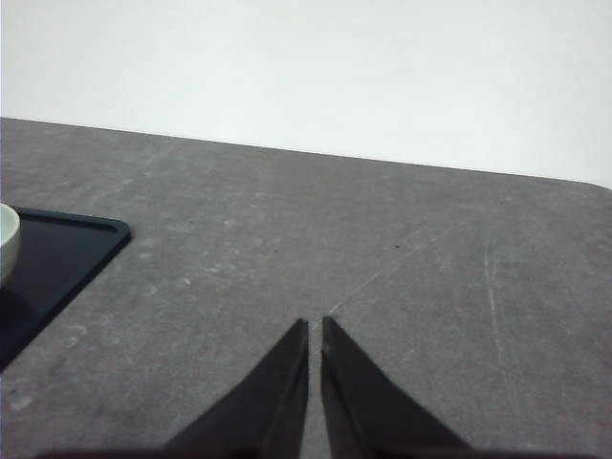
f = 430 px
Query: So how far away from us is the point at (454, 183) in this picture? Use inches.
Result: 26.1
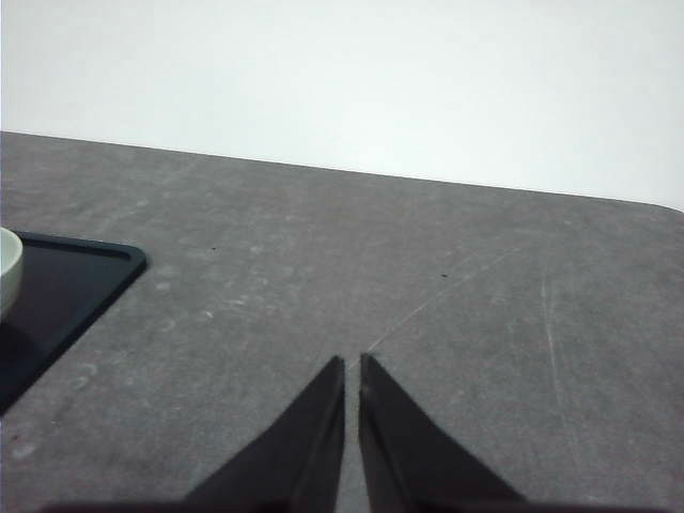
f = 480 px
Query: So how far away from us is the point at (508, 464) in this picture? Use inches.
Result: 11.0
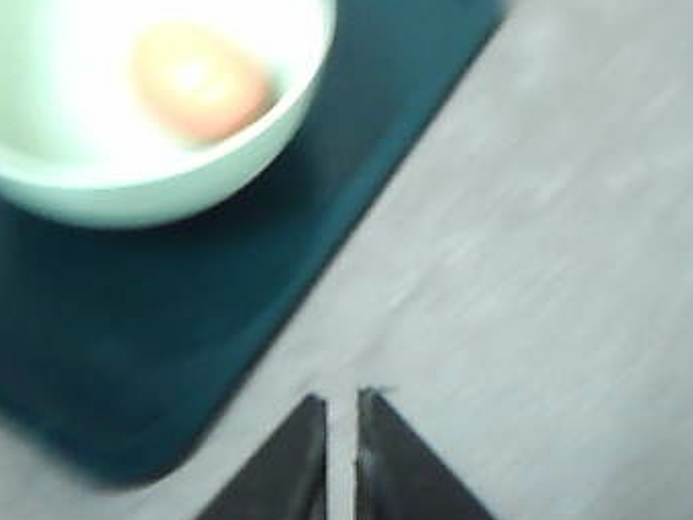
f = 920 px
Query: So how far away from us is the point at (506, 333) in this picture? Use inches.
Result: 12.3
